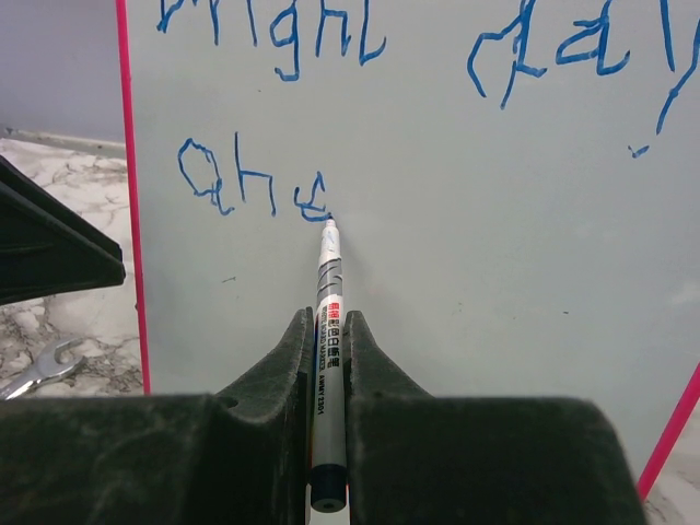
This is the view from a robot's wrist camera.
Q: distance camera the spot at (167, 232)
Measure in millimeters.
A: 237
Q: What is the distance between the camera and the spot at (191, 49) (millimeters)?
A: 192
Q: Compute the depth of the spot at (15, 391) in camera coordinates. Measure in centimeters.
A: 38.8
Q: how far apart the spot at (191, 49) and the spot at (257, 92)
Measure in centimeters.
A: 3.7
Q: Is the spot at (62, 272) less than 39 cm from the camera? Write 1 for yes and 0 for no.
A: 1
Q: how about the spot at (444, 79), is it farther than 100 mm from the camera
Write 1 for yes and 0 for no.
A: 1
